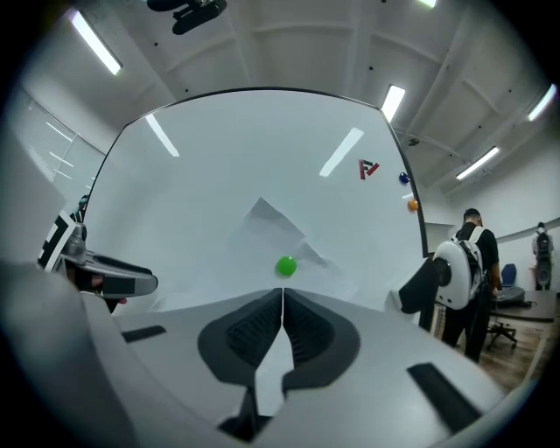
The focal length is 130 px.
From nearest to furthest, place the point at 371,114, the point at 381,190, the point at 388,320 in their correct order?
the point at 388,320 → the point at 381,190 → the point at 371,114

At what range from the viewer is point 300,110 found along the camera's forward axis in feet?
0.999

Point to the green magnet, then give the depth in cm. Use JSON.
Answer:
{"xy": [286, 267], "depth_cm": 20.2}

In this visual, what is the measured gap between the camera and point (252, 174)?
24.5cm

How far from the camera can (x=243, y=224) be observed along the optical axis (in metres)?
0.220

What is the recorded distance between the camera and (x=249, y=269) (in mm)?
201

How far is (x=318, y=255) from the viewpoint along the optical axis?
20.8 cm

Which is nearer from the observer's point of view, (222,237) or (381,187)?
(222,237)

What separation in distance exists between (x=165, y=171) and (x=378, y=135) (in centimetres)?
58.3

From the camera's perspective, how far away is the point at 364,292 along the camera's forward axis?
19.3 cm

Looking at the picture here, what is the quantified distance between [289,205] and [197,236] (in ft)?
0.574

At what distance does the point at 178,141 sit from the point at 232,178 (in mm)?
237

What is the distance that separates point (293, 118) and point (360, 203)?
273mm

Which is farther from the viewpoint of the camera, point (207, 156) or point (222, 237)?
point (207, 156)

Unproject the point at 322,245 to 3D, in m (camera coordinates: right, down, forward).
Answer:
(0.068, 0.037, 0.213)

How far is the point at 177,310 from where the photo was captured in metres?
0.175

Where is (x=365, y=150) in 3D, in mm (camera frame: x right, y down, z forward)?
(207, -179, 271)

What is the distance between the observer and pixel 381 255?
0.687 feet

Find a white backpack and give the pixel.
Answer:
(472, 263)
